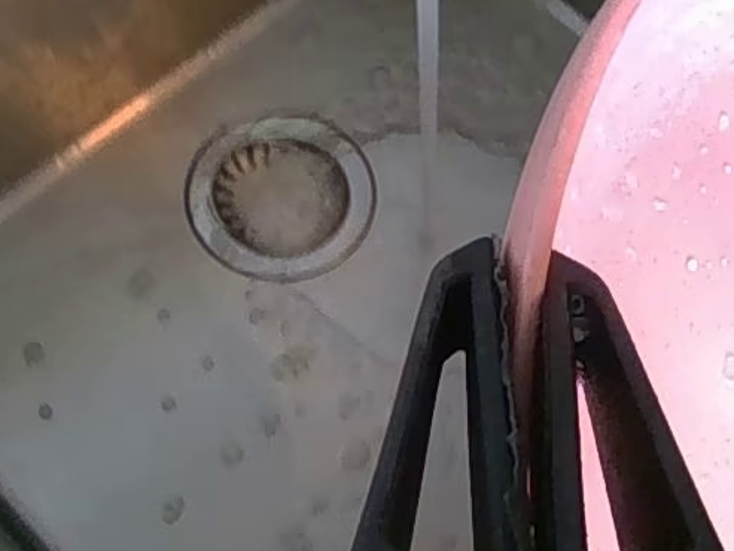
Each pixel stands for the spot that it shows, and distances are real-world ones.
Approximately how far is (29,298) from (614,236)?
0.48m

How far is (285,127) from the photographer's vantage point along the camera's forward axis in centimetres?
65.1

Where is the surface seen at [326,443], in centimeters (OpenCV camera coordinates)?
(-2.3, 9.6, 55.3)

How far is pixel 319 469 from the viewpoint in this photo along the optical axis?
0.55m

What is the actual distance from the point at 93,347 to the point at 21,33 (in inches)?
7.00

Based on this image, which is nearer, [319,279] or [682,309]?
[682,309]

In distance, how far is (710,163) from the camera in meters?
0.19

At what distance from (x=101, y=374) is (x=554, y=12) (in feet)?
1.27

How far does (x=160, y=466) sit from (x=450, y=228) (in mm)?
230

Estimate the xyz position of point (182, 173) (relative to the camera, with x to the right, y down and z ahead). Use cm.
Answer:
(-11.7, -6.4, 63.0)

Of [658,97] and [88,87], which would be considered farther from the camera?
[88,87]

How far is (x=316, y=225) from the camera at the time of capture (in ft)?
2.04

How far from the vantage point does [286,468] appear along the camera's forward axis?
21.47 inches

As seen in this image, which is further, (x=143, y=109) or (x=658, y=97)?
(x=143, y=109)

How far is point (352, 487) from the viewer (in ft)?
1.78

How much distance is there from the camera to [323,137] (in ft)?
2.13

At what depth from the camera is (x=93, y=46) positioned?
0.57 metres

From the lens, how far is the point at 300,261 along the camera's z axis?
0.61 metres

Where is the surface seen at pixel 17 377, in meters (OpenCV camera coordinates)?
(-0.200, 0.059, 0.563)

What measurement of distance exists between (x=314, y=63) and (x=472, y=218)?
0.16m

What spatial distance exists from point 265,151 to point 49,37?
0.502 ft
